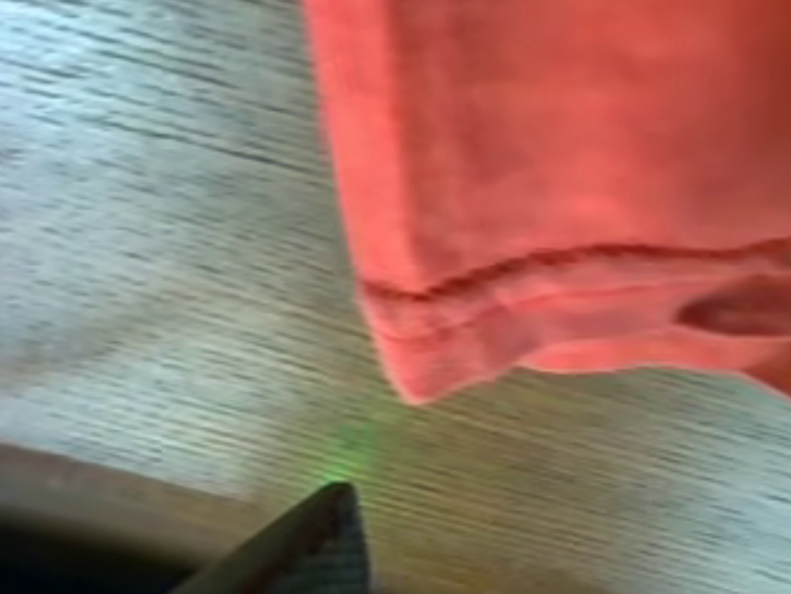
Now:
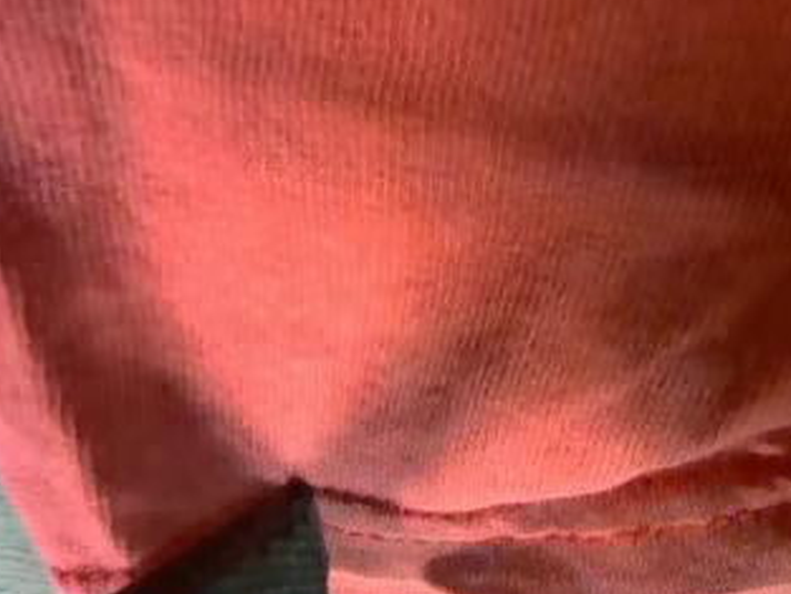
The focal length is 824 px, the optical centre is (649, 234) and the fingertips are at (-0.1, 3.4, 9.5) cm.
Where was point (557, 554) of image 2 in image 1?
out of view
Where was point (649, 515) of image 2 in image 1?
out of view
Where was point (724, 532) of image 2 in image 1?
out of view
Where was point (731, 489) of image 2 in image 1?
out of view
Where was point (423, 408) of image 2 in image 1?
[714, 126]
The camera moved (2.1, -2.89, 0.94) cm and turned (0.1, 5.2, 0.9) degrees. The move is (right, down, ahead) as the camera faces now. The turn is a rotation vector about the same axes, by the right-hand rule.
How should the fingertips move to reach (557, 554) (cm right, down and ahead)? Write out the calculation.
In image 1: out of view, so can't triangulate
Depth by eye ≈ 9.3 cm
Right of the camera = (x - centre x) × depth / focal length = (557 - 649) × 9.3 / 824 = -1.0 cm
Down from the camera = (y - centre y) × depth / focal length = (554 - 234) × 9.3 / 824 = 3.6 cm
From the fingertips = (right, down, depth) - fingertips = (-1.0, 3.6, 9.3) - (-0.1, 3.4, 9.5) = (-0.9, 0.2, -0.2) cm
Between the fingers? yes
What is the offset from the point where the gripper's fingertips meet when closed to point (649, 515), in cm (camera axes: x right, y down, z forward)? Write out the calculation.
In image 1: out of view, so can't triangulate
Depth by eye ≈ 8.9 cm
Right of the camera = (x - centre x) × depth / focal length = (649 - 649) × 8.9 / 824 = 0.0 cm
Down from the camera = (y - centre y) × depth / focal length = (515 - 234) × 8.9 / 824 = 3.0 cm
From the fingertips = (right, down, depth) - fingertips = (0.0, 3.0, 8.9) - (-0.1, 3.4, 9.5) = (0.1, -0.4, -0.6) cm
Between the fingers? yes
